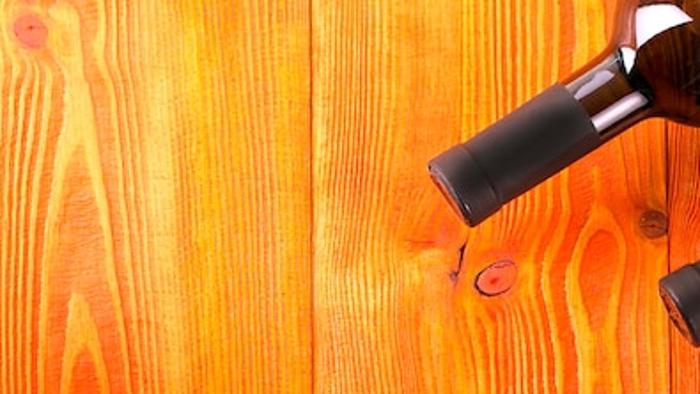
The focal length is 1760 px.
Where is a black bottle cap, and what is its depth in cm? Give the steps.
Position in the image: (514, 155)
Edges: (445, 196), (585, 110)
Apparent size = sqrt((585 - 445)^2 + (196 - 110)^2) = 164 px
Real size ≈ 6.7 cm
Distance = focal length * real size / apparent size = 1760 * 6.7 / 164 = 71.9 cm
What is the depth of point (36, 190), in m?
0.803
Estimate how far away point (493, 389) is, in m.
0.795
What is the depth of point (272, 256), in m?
0.802
